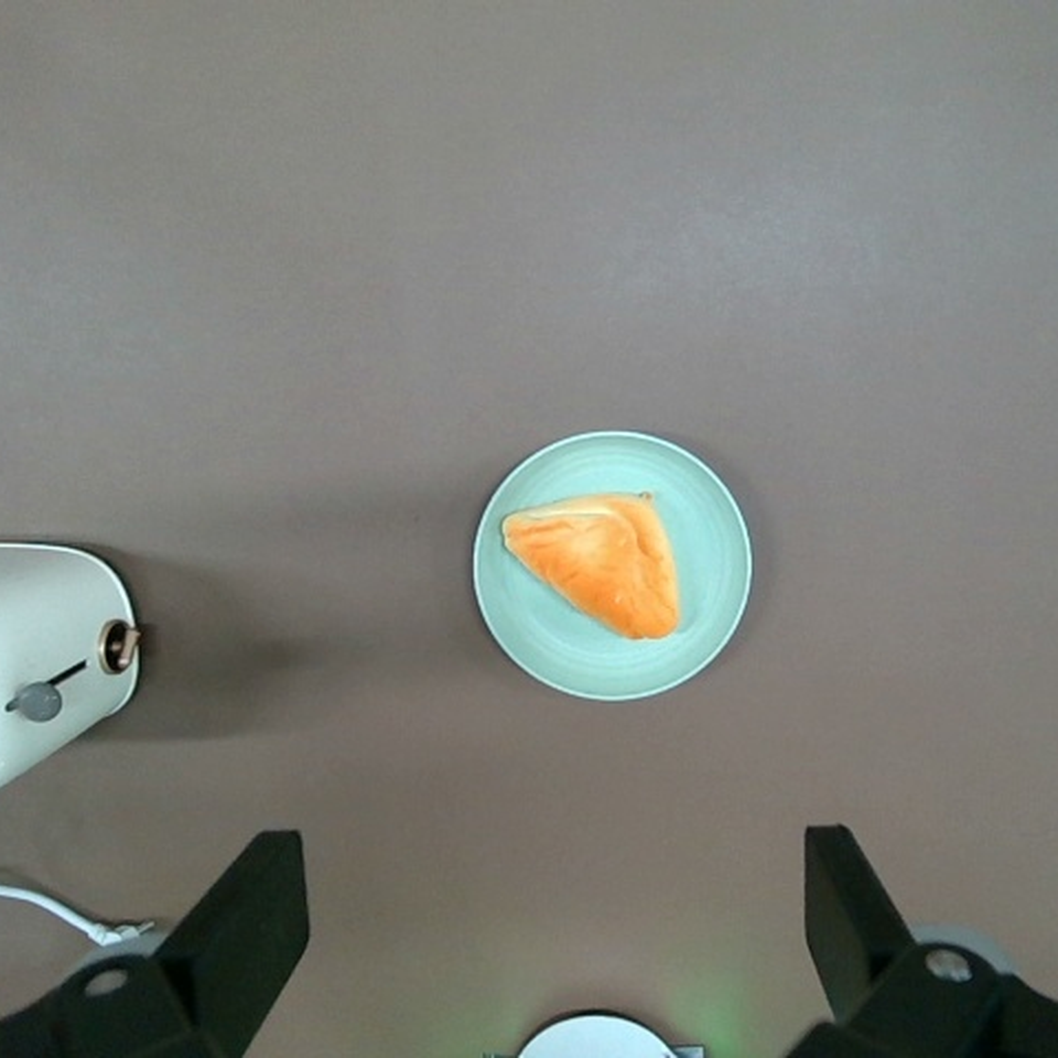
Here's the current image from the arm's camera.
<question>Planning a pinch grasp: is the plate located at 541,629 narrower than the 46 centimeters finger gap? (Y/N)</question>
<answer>Y</answer>
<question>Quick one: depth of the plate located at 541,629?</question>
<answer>The plate located at 541,629 has a depth from the camera of 25.0 inches.</answer>
